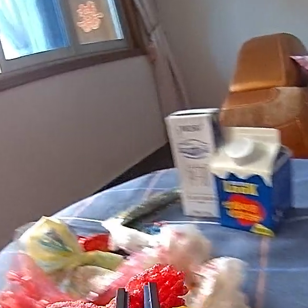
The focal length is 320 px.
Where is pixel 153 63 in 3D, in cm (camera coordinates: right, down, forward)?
(0.3, -74.6, 258.6)

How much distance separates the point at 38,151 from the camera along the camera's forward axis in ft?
5.387

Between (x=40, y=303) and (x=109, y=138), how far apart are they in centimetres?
193.0

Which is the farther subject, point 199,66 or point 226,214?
point 199,66

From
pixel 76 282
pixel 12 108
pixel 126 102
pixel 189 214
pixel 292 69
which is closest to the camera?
pixel 76 282

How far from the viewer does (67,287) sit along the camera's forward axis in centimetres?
26.8

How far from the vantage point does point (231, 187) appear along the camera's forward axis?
1.158ft

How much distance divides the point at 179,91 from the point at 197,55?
1.164 feet

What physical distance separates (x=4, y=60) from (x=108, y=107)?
797 mm

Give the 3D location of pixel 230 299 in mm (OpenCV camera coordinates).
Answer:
(53, 95, 197)

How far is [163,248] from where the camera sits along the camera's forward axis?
9.94 inches

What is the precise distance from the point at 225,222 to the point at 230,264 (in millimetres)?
163

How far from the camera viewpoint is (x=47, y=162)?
5.560 feet

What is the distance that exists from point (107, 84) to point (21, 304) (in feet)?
6.588

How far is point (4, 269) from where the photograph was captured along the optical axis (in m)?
0.359

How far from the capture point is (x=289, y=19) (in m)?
2.233

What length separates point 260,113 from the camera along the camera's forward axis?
1157mm

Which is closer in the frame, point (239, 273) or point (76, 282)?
point (239, 273)

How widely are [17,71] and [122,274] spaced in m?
1.586

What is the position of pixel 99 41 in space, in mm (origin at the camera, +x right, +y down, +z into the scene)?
(-381, -830, 2260)

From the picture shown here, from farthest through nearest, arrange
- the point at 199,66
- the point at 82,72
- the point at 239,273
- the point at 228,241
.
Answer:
the point at 199,66
the point at 82,72
the point at 228,241
the point at 239,273

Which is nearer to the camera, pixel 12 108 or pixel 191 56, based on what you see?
pixel 12 108

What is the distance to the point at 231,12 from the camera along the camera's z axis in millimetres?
2428
